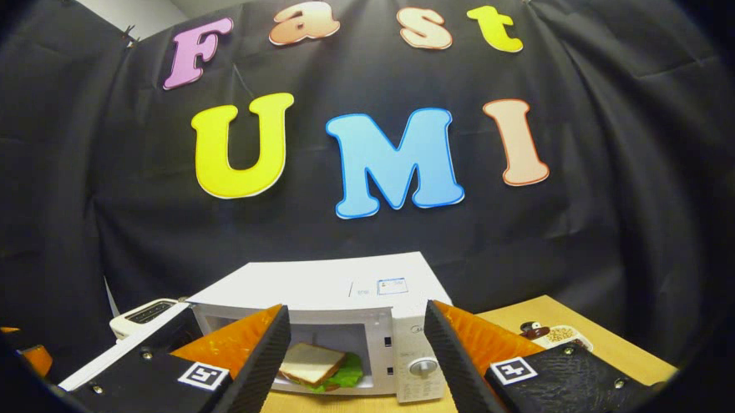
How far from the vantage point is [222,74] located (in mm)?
668

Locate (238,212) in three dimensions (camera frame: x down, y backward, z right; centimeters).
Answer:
(2.1, -66.8, -35.1)

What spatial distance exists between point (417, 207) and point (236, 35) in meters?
0.907

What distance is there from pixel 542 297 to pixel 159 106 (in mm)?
1449

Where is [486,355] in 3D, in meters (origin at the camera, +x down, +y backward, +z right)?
(0.071, -0.087, 0.050)

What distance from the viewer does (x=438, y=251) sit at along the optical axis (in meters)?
0.685

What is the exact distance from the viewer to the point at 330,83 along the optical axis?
26.98 inches

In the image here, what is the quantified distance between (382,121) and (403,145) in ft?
0.312

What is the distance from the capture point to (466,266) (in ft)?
2.242

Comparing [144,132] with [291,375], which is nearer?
[291,375]

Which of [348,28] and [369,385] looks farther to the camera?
[348,28]

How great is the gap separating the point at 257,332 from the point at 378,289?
0.981ft

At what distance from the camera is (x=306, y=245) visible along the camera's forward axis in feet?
2.211

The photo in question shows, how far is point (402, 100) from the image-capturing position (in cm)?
69.3

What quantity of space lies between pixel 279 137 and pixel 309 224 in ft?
0.907

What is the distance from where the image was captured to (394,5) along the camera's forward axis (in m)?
0.708

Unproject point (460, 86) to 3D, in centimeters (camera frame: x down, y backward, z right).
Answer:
(-40.9, -70.0, 28.8)

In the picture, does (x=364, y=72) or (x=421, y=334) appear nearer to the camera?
(x=421, y=334)

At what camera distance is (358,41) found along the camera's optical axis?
69.4cm

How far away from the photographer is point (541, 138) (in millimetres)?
690

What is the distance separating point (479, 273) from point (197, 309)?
2.216 feet
